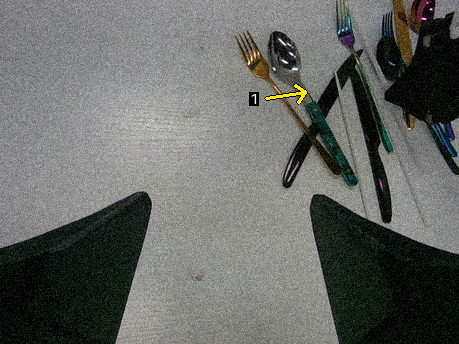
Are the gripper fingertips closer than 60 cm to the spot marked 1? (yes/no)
Yes.
